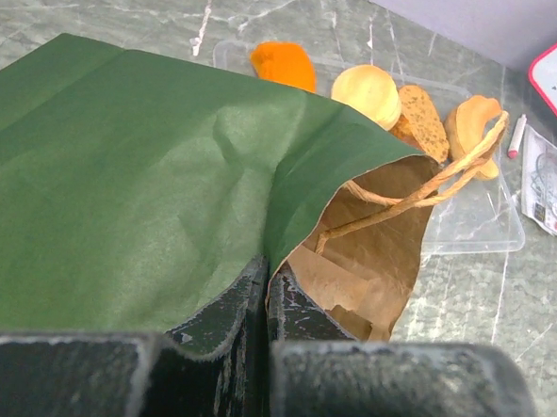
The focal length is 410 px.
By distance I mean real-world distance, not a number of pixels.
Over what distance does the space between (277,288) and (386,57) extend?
534 millimetres

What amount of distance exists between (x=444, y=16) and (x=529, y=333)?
0.474 metres

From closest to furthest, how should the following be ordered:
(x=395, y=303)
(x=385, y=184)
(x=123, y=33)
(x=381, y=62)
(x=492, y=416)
(x=492, y=416)
(x=385, y=184)
(x=395, y=303)
(x=123, y=33)
(x=381, y=62)

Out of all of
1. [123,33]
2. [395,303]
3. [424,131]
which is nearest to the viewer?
[395,303]

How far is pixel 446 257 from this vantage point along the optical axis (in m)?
0.463

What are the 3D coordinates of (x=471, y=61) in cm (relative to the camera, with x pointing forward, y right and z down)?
(65.0, 31.3, -23.8)

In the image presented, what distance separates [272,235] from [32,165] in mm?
171

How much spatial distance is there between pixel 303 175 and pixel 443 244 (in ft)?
1.189

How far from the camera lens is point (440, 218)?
0.484m

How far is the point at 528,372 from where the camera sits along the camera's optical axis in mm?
443

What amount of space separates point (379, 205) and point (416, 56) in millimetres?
511

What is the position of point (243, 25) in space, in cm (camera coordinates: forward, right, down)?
(48.0, -4.1, -21.5)

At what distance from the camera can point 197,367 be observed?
43 millimetres

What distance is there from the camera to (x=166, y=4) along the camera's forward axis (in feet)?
1.469

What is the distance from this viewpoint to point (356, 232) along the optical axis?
0.190 metres

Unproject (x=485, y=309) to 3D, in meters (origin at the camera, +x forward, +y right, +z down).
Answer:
(0.456, 0.238, 0.116)

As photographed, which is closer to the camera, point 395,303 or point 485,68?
point 395,303

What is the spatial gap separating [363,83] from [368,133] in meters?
0.300

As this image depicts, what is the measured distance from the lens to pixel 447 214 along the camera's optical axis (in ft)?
1.610

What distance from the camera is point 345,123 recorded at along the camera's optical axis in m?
0.186

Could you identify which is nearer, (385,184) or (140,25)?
(385,184)

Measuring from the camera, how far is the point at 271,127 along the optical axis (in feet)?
0.691

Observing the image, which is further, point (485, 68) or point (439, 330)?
point (485, 68)
